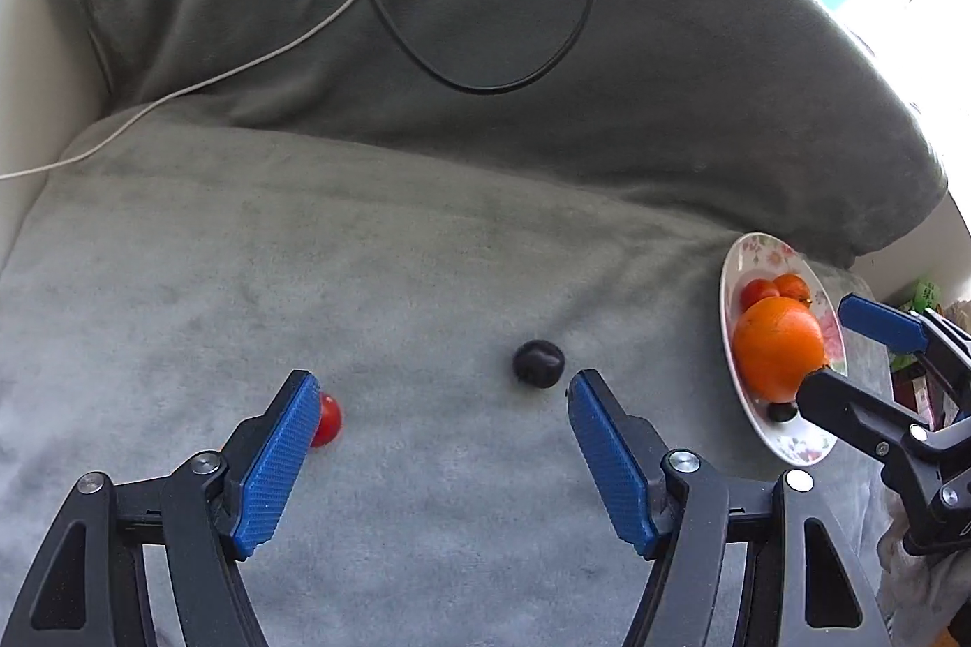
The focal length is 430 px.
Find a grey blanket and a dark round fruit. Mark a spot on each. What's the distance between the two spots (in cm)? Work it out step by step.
Grey blanket: at (384, 254), depth ≈ 22.0 cm
Dark round fruit: at (539, 363), depth ≈ 19.6 cm
Offset across the image ≈ 9.2 cm
Depth offset = 22.0 − 19.6 = 2.4 cm
Straight-line distance = √(offset across the image² + depth offset²) = √(9.2² + 2.4²) = 9.5 cm
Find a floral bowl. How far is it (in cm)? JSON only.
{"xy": [733, 282], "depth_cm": 25.2}
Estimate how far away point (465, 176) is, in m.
0.254
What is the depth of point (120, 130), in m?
0.210
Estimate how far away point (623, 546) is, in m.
0.174
